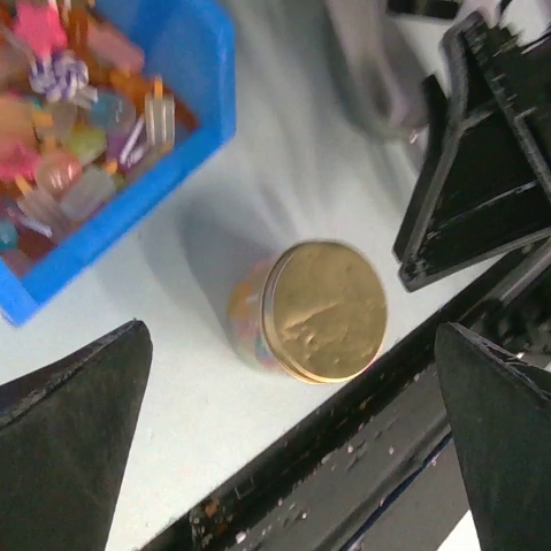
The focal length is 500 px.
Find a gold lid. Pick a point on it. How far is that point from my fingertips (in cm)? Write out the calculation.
Where the fingertips would meet: at (288, 334), depth ~ 14.9 cm
Gold lid: at (324, 312), depth ~ 28.5 cm
Ahead = object depth - fingertip depth = 28.5 - 14.9 = 13.6 cm
Right of the fingertips ~ 1.9 cm
Down from the fingertips ~ 0.3 cm
Distance = sqrt(ahead**2 + right**2 + down**2) = sqrt(13.6**2 + 1.9**2 + 0.3**2) = 13.7 cm
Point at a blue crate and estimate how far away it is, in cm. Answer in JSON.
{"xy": [180, 28], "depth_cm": 23.1}
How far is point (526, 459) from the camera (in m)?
0.09
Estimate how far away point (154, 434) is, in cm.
28.9
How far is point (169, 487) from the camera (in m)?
0.29
